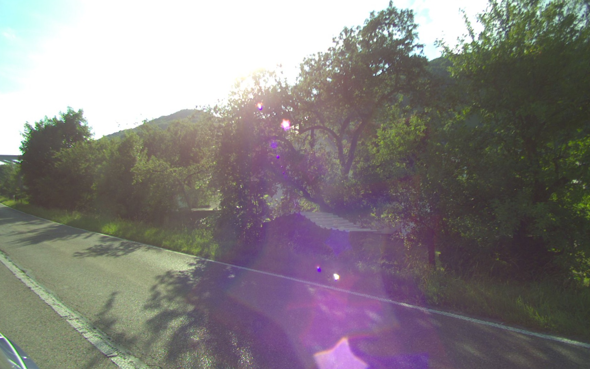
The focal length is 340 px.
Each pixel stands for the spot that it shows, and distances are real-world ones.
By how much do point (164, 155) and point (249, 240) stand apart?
16973mm

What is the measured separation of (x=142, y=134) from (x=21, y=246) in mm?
17203

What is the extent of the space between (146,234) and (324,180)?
5.91m

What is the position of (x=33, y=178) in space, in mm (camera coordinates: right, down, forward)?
(-21731, -450, 27691)

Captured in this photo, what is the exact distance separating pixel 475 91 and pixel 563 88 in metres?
1.13

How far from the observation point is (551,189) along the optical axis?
569cm

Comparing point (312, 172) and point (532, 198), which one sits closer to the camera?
point (532, 198)

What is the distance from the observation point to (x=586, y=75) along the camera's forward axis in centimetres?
512

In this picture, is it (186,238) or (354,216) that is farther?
(354,216)

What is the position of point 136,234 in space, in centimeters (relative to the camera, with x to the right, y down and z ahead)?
(-501, 153, 1064)

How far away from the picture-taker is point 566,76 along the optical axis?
15.3ft

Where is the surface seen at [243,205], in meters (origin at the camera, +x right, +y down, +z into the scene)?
(-1.66, 0.67, 10.87)

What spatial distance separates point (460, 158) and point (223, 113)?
674 centimetres

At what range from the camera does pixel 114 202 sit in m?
17.0

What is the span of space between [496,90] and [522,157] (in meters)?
1.32

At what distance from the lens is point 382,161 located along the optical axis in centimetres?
1279

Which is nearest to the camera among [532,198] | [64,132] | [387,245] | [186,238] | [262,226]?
[532,198]

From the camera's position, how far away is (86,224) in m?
13.8

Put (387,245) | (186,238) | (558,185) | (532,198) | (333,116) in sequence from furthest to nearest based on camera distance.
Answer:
(387,245)
(333,116)
(186,238)
(558,185)
(532,198)

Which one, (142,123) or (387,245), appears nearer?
(387,245)

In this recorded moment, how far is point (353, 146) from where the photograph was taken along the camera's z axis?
12729 mm

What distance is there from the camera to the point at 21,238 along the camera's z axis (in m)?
10.6

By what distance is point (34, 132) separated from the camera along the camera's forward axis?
28372 millimetres
